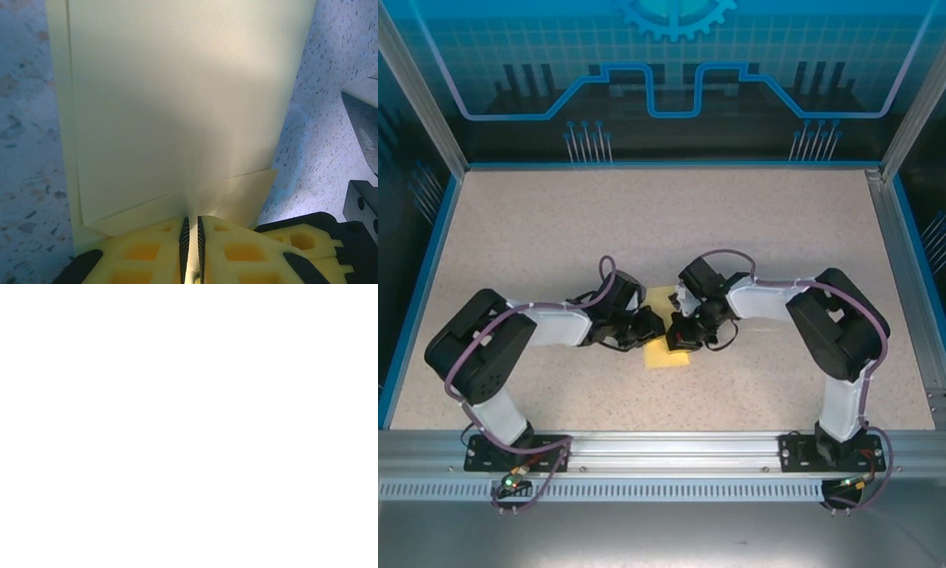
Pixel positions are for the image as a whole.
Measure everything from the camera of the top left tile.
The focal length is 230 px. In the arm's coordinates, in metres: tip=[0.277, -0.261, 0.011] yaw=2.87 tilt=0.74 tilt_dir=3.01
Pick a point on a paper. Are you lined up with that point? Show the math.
Paper: pixel (177, 106)
Spot straight below the gripper: (187, 222)
Offset right in the image ≈ -0.003 m
Offset up in the image ≈ 0.049 m
Image right, in the arm's axes = (cos(yaw), sin(yaw)) = (cos(2.87), sin(2.87)) = (-0.963, 0.268)
Image up, in the arm's axes = (-sin(yaw), cos(yaw)) = (-0.268, -0.963)
Move = offset right * image right + offset up * image up = -0.003 * (-0.963, 0.268) + 0.049 * (-0.268, -0.963) = (-0.010, -0.048) m
Goal = tip + move = (0.277, -0.261) + (-0.010, -0.048) = (0.267, -0.309) m
Distance to move = sqrt((-0.010)^2 + (-0.048)^2) = 0.049 m
Lined up (within 0.02 m)? 0.049 >= 0.02, so no
